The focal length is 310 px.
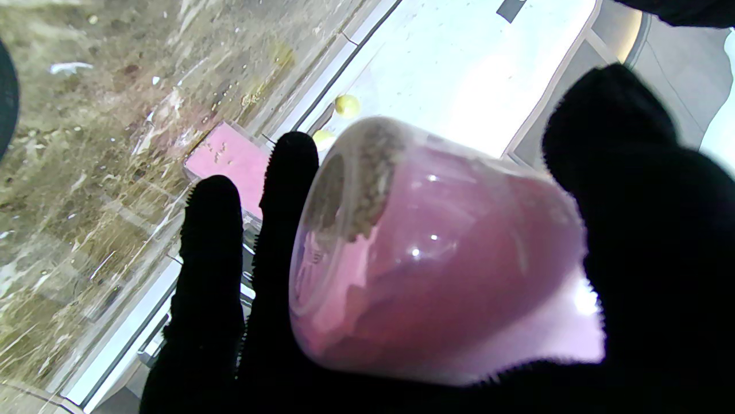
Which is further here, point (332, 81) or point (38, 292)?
point (332, 81)

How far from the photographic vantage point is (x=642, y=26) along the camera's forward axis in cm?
65.3

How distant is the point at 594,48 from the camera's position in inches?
24.46

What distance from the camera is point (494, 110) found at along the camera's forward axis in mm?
565

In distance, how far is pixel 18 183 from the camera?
11.9 cm

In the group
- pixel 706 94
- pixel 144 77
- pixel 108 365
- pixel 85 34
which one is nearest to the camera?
pixel 85 34

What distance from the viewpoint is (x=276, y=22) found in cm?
23.2

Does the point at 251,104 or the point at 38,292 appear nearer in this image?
the point at 38,292

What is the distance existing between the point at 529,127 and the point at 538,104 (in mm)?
50

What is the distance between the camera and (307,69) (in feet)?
1.369

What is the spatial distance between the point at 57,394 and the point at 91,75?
1.595ft

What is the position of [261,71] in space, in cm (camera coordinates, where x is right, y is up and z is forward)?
(-8.3, 11.7, 27.3)

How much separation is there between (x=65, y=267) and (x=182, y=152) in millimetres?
102

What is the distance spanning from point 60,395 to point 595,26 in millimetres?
1090

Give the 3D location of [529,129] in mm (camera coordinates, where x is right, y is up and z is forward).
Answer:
(318, 141, 576)

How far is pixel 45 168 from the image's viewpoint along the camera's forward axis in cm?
12.6

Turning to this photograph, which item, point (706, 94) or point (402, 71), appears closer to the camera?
point (402, 71)

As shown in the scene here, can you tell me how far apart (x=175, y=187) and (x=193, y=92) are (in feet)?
0.369

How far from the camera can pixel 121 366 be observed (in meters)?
0.443

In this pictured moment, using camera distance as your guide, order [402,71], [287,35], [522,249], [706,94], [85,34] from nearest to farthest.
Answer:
[522,249]
[85,34]
[287,35]
[402,71]
[706,94]

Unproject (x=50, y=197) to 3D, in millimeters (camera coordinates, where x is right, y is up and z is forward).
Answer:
(-138, 4, 139)

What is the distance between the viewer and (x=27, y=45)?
0.089m

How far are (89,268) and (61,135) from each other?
0.146 m
